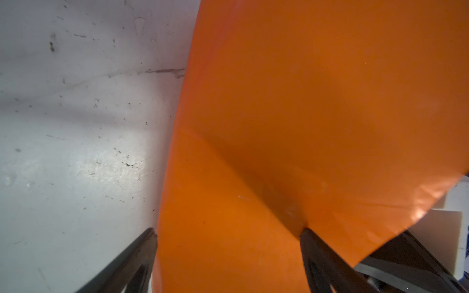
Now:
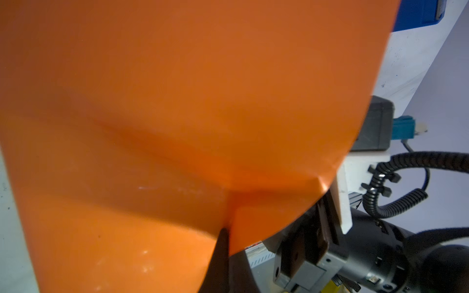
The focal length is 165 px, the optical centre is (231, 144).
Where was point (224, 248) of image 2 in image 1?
on the gripper
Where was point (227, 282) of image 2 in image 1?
on the gripper
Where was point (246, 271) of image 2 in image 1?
on the gripper
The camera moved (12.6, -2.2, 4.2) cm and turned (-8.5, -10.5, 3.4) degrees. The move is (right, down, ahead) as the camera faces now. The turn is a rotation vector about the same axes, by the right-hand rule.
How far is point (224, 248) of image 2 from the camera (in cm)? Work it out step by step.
Match in image 1: it moves with the camera, so can't triangulate
Depth by eye ≈ 7.7 cm
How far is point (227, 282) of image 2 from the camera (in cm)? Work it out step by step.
Match in image 1: it moves with the camera, so can't triangulate
Depth by eye ≈ 6.2 cm
